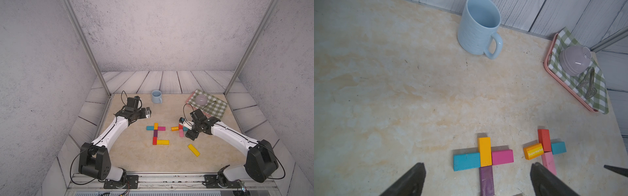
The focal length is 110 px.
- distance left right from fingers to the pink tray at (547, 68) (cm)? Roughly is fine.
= 27 to the right
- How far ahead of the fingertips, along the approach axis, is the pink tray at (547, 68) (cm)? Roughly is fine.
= 35
